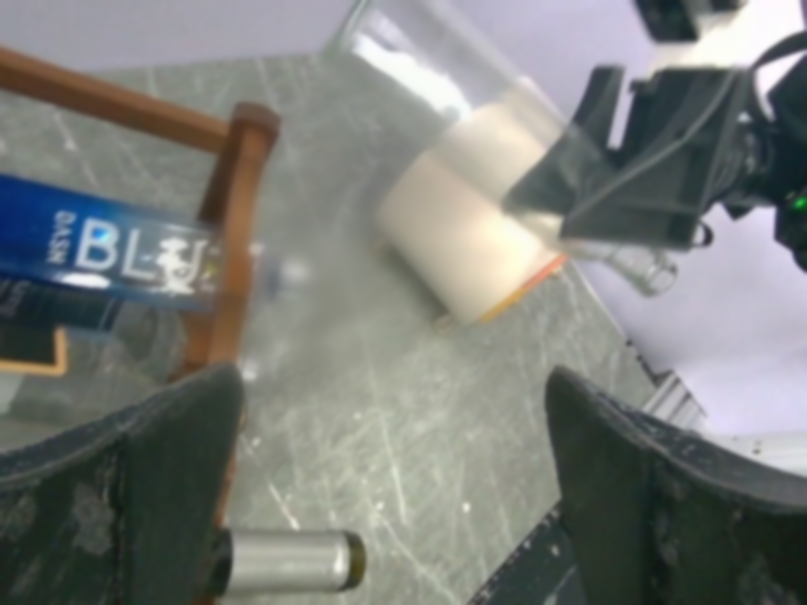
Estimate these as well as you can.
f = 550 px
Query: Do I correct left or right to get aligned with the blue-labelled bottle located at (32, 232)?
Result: Left.
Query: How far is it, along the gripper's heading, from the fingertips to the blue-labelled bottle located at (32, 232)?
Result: Around 14.8cm.
